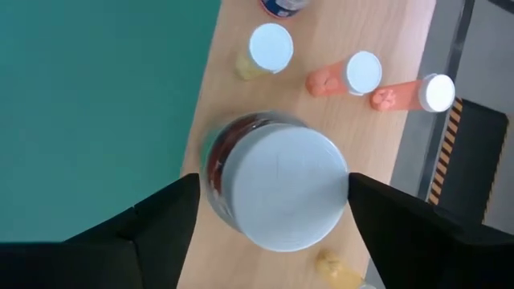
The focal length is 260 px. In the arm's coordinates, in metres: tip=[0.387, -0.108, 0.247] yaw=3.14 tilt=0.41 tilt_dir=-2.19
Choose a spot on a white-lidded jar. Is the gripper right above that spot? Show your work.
White-lidded jar: pixel (277, 185)
Going straight down, the gripper lands at: (280, 186)
Gap right in the picture ≈ -0.007 m
Gap up in the picture ≈ 0.003 m
Picture right, in the arm's axes = (cos(yaw), sin(yaw)) = (cos(3.14), sin(3.14)) = (-1.000, 0.002)
Picture up, in the arm's axes = (-sin(yaw), cos(yaw)) = (-0.002, -1.000)
Move = gap right × picture right + gap up × picture up = -0.007 × (-1.000, 0.002) + 0.003 × (-0.002, -1.000) = (0.007, -0.003) m
Target = tip + move = (0.387, -0.108) + (0.007, -0.003) = (0.394, -0.111) m
Distance to move = √(0.007² + (-0.003)²) = 0.008 m
Lined up (within 0.02 m)? 0.008 < 0.02, so yes
